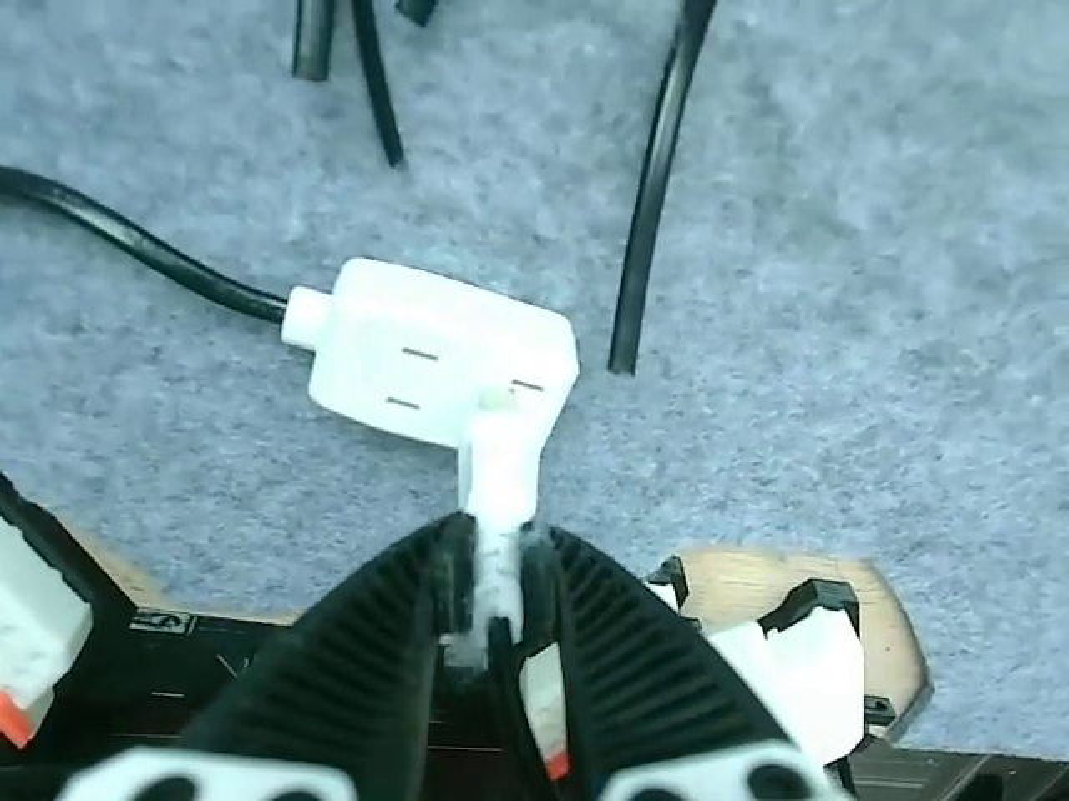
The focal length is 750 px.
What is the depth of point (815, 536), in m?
0.203
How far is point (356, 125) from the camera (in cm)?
12.9
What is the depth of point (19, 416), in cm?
15.8
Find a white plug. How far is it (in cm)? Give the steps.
Position in the image: (410, 342)
Edges: (287, 317), (566, 397)
Size in pixels = sqrt((566 - 287)^2 + (397 - 317)^2) = 290 px
True size ≈ 5.4 cm
Distance = focal length * true size / size in pixels = 750 * 5.4 / 290 = 14.0 cm
